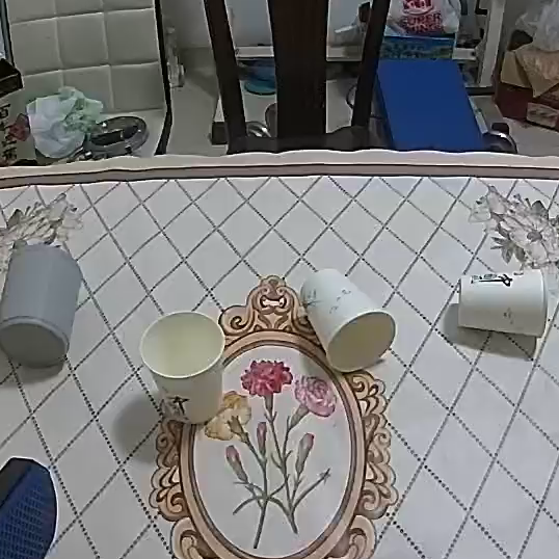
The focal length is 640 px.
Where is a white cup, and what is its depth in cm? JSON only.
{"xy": [346, 320], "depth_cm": 57.8}
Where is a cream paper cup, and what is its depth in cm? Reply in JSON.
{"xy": [185, 367], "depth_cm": 52.7}
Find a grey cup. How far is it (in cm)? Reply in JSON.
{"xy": [36, 301], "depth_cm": 58.1}
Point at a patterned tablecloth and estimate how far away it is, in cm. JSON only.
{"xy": [481, 512], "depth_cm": 51.5}
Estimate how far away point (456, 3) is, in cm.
217.8
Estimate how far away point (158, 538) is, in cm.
49.3
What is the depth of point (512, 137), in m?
2.204
